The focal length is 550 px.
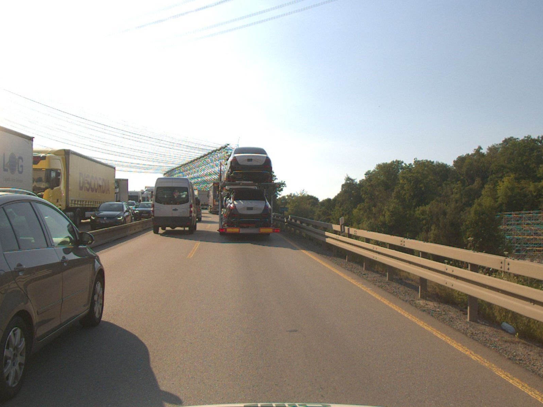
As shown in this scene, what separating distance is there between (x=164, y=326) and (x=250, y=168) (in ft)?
50.0

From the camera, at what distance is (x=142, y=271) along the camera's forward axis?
40.0ft

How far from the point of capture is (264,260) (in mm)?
15217

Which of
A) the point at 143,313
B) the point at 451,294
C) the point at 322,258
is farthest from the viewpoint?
the point at 322,258

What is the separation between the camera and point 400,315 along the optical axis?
7.74 metres

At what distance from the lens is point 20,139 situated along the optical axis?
21.3m

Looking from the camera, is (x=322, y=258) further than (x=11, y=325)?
Yes

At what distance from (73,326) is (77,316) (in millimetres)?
336

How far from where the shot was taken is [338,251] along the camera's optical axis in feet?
58.9

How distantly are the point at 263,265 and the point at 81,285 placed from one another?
8.09 m

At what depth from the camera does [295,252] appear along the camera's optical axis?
58.7ft

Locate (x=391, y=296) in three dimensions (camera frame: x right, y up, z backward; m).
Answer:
(2.06, -1.51, -9.43)

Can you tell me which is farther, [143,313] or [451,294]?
[451,294]

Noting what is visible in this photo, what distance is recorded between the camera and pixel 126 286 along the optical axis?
10022 mm

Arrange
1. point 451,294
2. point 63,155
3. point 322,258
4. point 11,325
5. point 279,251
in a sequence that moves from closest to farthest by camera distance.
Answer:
point 11,325, point 451,294, point 322,258, point 279,251, point 63,155

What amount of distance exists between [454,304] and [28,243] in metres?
6.97

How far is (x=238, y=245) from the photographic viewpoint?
2014 cm

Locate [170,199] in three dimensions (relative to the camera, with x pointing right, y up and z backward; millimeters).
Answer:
(-4692, 162, -25427)

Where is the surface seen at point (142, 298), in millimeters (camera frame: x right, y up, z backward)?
(-2074, -1454, -8738)

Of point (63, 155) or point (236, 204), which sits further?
point (63, 155)

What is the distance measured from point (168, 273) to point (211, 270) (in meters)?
1.04

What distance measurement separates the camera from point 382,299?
29.7 feet

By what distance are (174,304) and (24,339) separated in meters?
3.98
